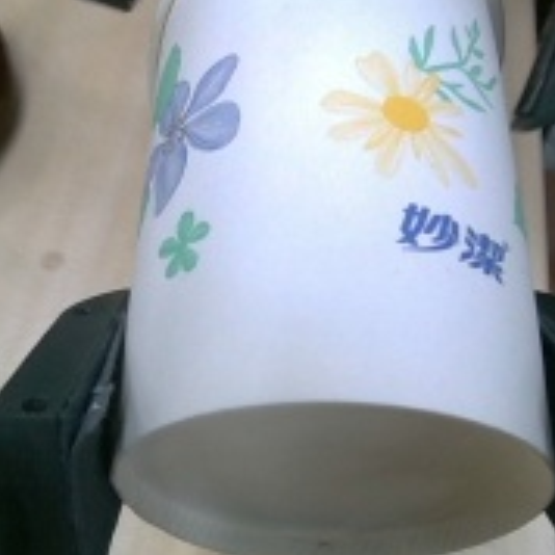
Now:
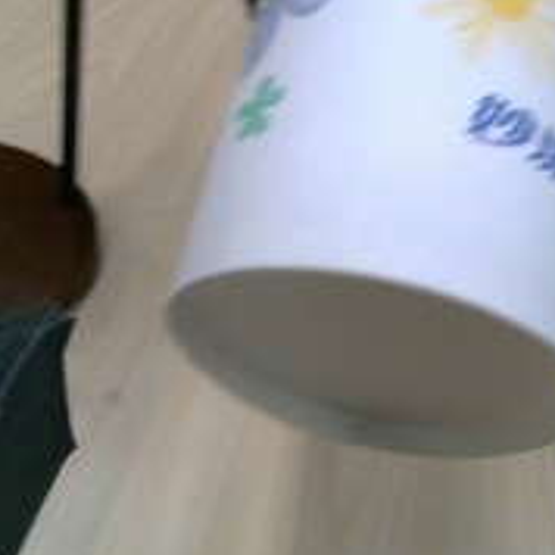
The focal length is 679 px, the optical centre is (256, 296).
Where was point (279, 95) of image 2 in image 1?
moved
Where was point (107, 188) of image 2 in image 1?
[17, 10]
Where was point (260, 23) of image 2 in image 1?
moved
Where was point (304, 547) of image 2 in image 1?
hidden
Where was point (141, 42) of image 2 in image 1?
out of view
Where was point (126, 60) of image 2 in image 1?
out of view
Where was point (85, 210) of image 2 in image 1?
out of view
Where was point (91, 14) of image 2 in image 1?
out of view
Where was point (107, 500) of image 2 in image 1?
hidden
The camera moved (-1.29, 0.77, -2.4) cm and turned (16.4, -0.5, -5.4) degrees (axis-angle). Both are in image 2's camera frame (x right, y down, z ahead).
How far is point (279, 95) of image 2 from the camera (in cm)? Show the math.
In image 1: it moved, so can't triangulate
Depth ≈ 8.0 cm
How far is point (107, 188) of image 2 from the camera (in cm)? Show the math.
In image 1: (17, 10)
Lens distortion: small
Corrected for the turn = (17, 10) rotated by (-16.4, 0.5, 5.4) degrees = (59, 201)
Shift in x = 59 − 107 = -48 px
Pixels from centre = 59 − 256 = -197 px
Depth = (focal length × move right − pixels from centre × move ahead) / shift = (679 × (-1.29) − (-197) × (-2.4)) / (-48) = (-875.91 − 472.8) / (-48) = -1348.71 / (-48) = 28.1 cm
